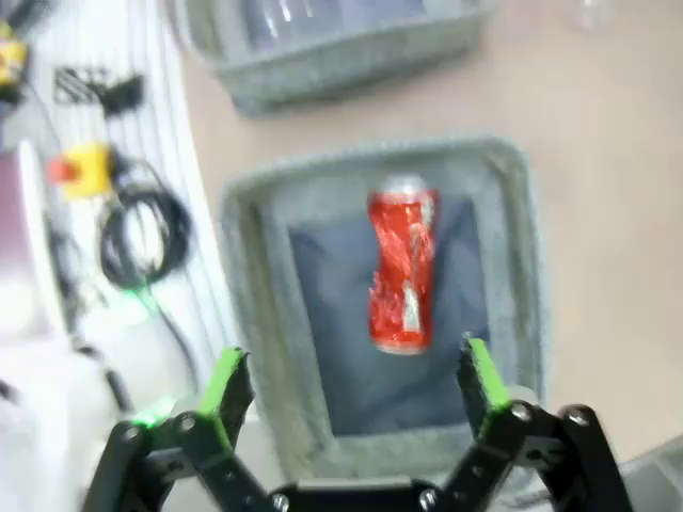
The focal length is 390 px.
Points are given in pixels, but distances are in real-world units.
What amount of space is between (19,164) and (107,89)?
210 mm

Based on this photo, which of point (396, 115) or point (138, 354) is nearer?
point (396, 115)

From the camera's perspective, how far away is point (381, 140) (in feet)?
1.055

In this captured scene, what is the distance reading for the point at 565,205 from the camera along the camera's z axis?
1.007 feet

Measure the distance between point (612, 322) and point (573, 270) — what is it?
7.2cm

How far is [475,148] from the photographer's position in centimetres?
25.4

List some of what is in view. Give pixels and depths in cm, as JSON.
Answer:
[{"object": "red can", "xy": [401, 270], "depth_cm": 29.0}, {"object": "basket", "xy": [251, 278], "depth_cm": 29.4}]

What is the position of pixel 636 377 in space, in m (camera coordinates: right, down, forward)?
(0.309, 0.119, 0.314)

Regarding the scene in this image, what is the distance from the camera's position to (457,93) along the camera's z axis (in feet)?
1.003

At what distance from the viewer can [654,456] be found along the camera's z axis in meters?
0.352

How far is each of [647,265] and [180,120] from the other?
594 millimetres

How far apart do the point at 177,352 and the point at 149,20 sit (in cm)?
50.5

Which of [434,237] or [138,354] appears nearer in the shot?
[434,237]

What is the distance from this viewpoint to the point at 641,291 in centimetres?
30.4

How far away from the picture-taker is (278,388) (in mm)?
316

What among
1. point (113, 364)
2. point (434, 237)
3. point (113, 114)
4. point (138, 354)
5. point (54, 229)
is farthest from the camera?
point (54, 229)

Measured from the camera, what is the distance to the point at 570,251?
31.2 centimetres

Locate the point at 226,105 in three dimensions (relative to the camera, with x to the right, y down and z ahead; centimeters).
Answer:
(-10.8, -14.9, 33.5)
